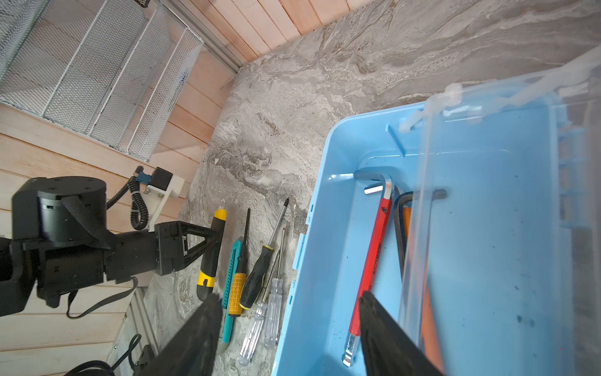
pointing line of jaws within 4.6 centimeters of the red hex key @ (x=374, y=248)
No
How far forward is the red hex key @ (x=374, y=248), measured from the fingertips along where the gripper points? Round it.
10 centimeters
